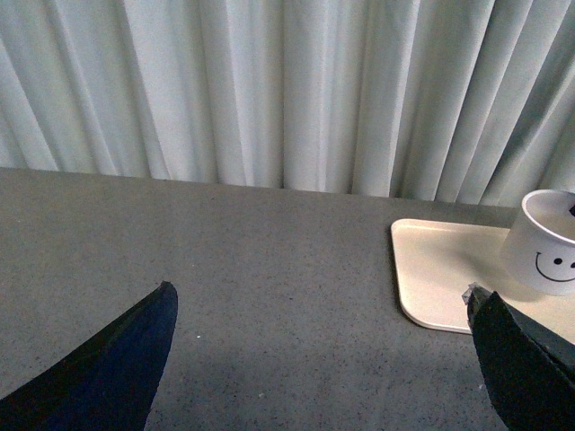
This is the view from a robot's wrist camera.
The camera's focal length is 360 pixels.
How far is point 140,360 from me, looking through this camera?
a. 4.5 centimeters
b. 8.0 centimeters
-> b.
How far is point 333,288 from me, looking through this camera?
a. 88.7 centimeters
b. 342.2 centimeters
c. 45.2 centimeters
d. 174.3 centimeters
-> c.
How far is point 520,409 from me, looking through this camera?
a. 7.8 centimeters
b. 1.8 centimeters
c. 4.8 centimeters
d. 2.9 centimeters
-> a.
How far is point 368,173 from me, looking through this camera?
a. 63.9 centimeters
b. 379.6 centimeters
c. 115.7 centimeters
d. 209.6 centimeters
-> a.
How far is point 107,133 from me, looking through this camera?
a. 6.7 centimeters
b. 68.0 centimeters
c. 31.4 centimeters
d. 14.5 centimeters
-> b.
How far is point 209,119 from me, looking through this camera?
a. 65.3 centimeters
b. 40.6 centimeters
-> a.
